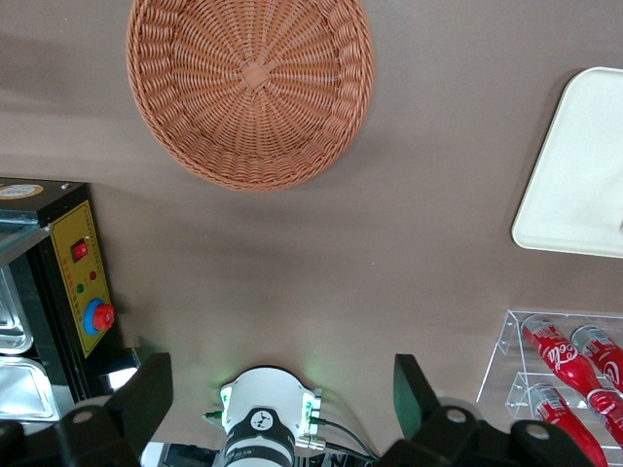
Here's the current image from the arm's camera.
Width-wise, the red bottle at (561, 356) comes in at 5.2 cm.
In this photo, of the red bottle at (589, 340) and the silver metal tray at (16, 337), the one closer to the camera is the silver metal tray.
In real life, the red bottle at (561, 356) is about 14.8 cm long.
